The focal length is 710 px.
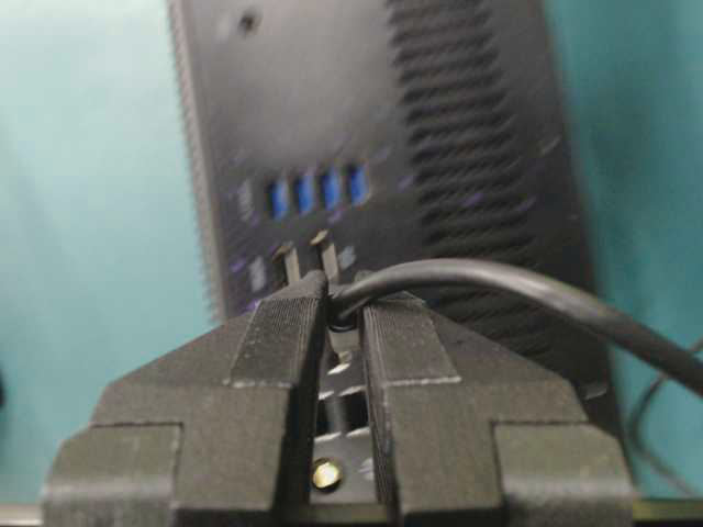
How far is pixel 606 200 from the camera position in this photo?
41.1cm

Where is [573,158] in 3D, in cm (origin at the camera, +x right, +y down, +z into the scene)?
(6.8, -3.4, 21.2)

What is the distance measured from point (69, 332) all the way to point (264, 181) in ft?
0.80

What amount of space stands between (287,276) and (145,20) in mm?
270

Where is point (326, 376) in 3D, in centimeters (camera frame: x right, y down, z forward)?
(-0.6, 3.2, 22.1)

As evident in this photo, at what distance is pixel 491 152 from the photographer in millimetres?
214

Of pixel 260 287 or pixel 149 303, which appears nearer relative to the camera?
pixel 260 287

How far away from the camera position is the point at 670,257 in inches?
15.99

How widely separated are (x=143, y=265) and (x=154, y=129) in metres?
0.08

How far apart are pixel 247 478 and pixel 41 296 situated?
37.9cm

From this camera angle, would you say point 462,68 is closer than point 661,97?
Yes

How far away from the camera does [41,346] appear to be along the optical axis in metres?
0.41

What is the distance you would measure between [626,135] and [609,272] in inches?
3.14

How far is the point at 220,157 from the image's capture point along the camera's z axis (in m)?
0.22

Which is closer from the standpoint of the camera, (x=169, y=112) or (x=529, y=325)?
(x=529, y=325)

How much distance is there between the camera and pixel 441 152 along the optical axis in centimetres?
21.6

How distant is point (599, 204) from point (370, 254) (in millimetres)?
242

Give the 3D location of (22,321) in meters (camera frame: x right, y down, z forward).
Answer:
(-0.190, 0.028, 0.418)

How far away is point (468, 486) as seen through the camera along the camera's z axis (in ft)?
0.25

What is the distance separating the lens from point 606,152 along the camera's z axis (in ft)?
1.35

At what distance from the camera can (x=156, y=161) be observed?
1.364ft
